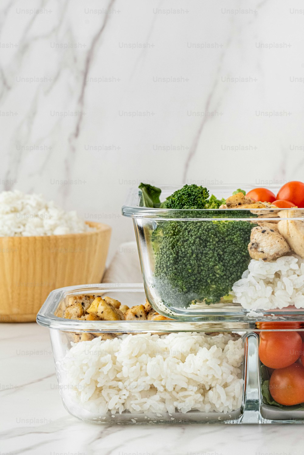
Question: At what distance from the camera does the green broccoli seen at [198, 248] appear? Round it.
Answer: approx. 47 cm

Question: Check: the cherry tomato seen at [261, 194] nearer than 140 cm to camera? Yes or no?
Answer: yes

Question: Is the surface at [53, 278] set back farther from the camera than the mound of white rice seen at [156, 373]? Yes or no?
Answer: yes

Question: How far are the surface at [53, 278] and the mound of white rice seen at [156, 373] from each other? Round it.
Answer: approx. 28 cm

